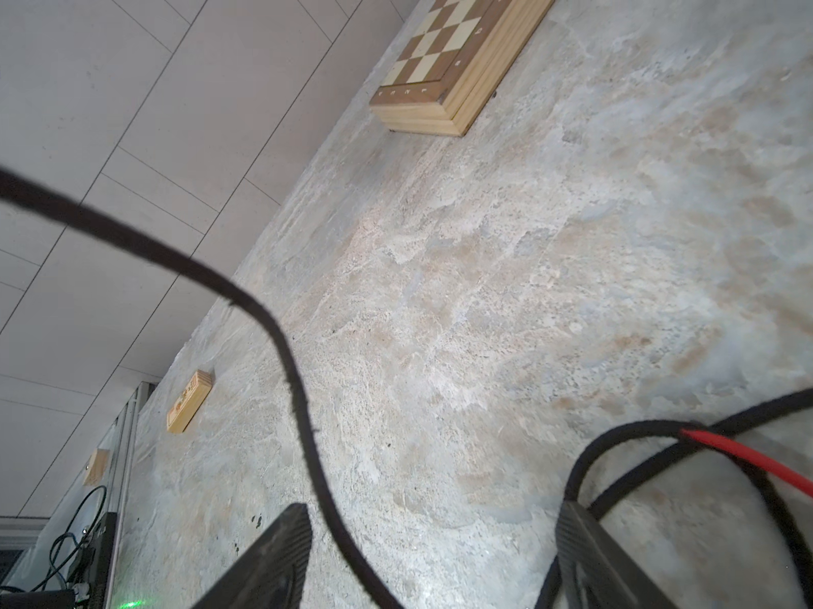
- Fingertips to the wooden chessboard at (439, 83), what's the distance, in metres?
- roughly 0.265 meters
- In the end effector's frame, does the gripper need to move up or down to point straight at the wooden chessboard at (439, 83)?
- up
